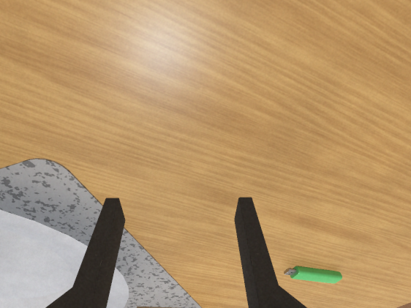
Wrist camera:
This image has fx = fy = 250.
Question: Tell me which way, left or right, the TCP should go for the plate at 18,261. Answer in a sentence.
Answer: The lateral correction needed for the plate at 18,261 is to the left.

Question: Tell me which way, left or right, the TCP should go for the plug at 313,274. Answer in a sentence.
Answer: The lateral correction needed for the plug at 313,274 is to the right.

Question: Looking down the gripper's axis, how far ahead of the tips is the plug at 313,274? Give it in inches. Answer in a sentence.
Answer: To be level with the plug at 313,274, the gripper must still advance 0.5 inches.

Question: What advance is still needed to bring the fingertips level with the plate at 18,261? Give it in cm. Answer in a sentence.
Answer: The fingertips would come level with the plate at 18,261 after a forward move of 1.3 centimetres.

